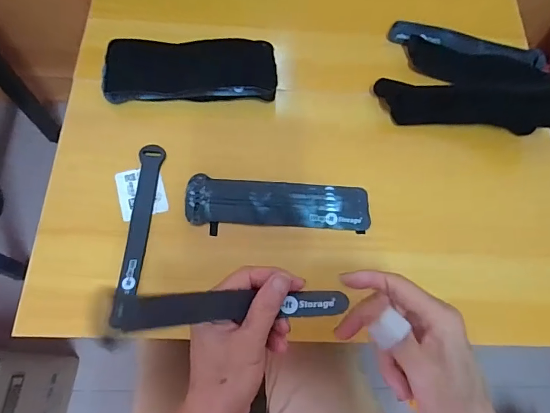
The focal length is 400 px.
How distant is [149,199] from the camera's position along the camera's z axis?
0.436 meters

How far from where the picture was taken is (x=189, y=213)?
0.428m

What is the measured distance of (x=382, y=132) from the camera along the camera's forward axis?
49.9 cm

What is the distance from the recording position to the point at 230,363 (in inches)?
10.05

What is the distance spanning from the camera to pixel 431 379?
0.799 ft

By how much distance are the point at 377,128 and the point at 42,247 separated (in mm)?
402

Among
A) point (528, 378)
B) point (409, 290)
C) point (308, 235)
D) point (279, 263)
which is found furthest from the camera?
point (528, 378)

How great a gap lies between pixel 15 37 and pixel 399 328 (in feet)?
2.904

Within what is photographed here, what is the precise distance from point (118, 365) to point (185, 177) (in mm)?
650

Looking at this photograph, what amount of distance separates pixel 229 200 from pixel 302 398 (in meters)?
0.249

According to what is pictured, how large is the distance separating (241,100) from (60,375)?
64.0cm

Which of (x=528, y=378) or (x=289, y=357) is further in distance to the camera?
(x=528, y=378)

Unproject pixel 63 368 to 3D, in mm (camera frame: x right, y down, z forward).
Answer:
(-411, 316, 776)

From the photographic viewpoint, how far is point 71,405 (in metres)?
0.820

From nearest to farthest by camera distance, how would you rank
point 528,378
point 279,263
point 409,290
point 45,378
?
point 409,290 < point 279,263 < point 45,378 < point 528,378

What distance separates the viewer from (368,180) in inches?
19.54

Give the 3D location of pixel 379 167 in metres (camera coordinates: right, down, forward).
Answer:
(0.132, -0.049, 0.503)

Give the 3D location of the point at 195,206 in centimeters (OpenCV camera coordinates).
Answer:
(-8.6, 0.0, 42.9)

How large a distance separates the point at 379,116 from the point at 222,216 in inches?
9.19

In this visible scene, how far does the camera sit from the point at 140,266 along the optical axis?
0.409m

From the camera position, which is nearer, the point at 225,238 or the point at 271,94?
the point at 225,238

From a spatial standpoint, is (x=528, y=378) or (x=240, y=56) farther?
(x=528, y=378)

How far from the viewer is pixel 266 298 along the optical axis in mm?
275
